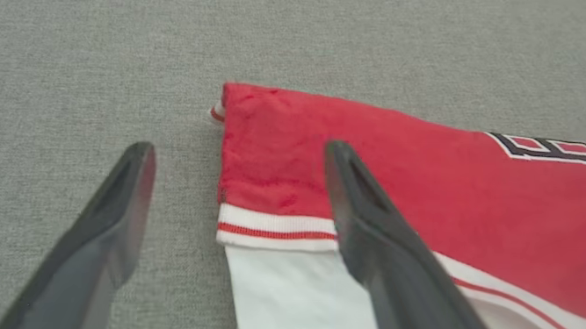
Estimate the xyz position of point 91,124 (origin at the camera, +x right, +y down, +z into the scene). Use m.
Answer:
(-0.101, -0.020, 0.202)

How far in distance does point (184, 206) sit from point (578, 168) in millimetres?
201

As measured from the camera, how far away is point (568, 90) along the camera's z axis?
11.96 inches

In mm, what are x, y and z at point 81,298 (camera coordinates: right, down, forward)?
(-34, 22, 66)

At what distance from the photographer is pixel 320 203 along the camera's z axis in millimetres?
189

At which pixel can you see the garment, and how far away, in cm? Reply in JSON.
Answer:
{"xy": [450, 202], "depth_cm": 21.4}

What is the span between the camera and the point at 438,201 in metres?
0.21

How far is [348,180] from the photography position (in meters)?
0.09

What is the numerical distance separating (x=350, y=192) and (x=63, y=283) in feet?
0.18

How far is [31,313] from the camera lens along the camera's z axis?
60 millimetres

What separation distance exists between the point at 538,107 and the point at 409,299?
25.7 cm

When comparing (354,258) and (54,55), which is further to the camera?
(54,55)

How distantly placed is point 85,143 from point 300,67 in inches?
5.13

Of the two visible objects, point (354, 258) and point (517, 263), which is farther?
point (517, 263)

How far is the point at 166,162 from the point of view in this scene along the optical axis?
0.20 m

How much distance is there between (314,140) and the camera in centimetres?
19.4

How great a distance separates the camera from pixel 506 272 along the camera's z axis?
199mm

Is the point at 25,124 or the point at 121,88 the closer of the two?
the point at 25,124
